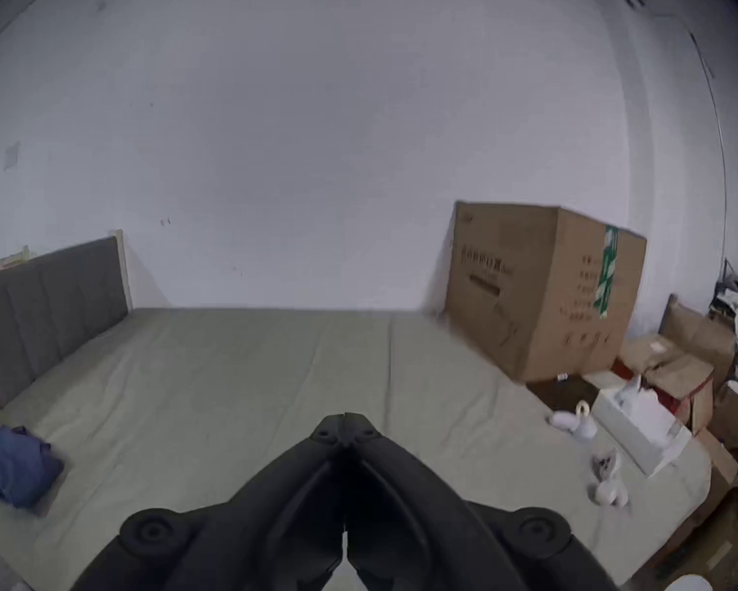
distance from camera to point 221,351: 75.0 centimetres.
farther from camera (point 158,98 vs point 548,105): Point 548,105.
viewer distance to point 213,84: 80.0 centimetres.
Euclidean point 403,324–point 158,98: 144.5 centimetres.
point 221,351 → point 547,347 length: 96.1 centimetres.
point 403,324 depth (from camera): 107.2 centimetres.
